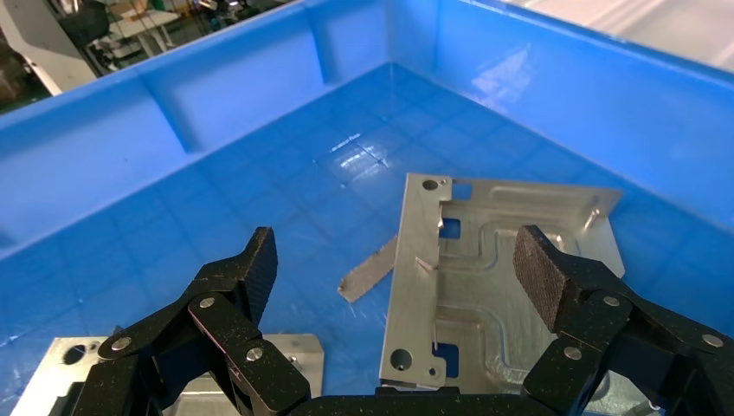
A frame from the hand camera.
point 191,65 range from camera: 31.2 centimeters
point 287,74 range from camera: 37.8 centimeters
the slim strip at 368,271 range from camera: 26.2 centimeters
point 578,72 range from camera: 29.0 centimeters
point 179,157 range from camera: 35.0 centimeters
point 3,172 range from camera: 27.3 centimeters
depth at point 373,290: 25.3 centimeters
